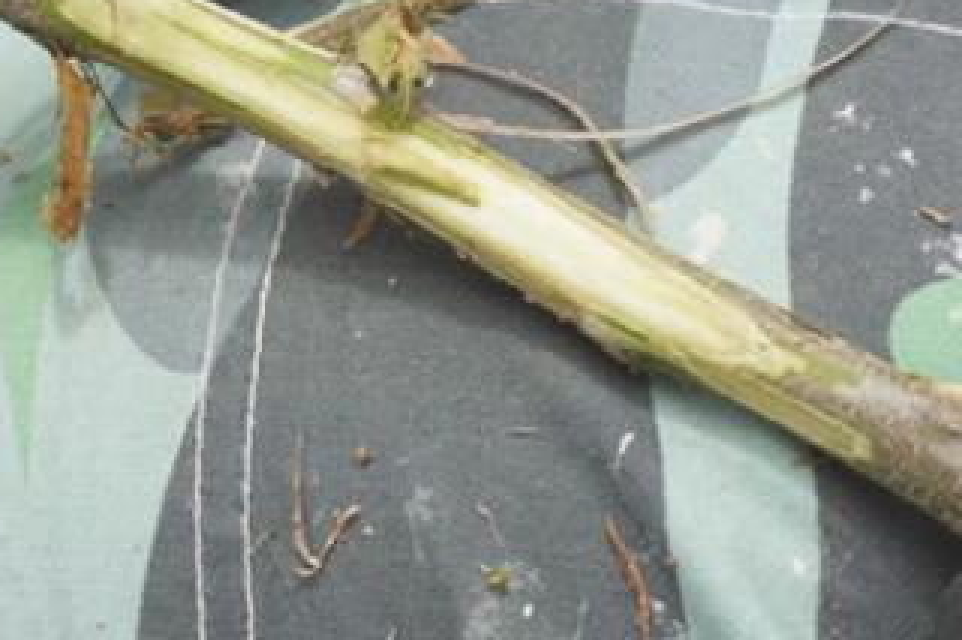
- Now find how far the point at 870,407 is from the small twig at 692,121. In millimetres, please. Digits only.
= 63
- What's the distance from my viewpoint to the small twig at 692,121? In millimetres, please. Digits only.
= 605
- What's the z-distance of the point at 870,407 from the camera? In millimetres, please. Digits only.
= 568
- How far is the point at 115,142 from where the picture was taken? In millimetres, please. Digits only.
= 654
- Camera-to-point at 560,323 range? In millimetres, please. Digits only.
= 590
